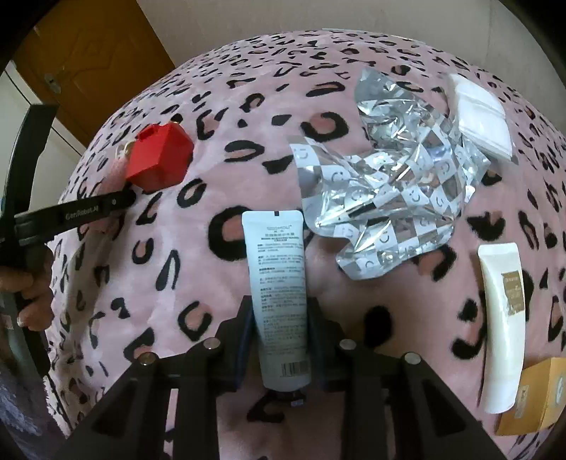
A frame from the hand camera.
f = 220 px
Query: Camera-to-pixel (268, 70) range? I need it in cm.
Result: 21.5 centimeters
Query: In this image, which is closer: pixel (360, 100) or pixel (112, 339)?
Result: pixel (360, 100)
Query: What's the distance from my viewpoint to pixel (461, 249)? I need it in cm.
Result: 9.8 centimeters
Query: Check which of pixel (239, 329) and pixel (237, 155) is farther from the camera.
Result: pixel (237, 155)
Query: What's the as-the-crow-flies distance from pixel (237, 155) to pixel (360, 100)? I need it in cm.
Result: 10.0 centimeters
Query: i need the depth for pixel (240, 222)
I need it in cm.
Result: 13.7 centimeters
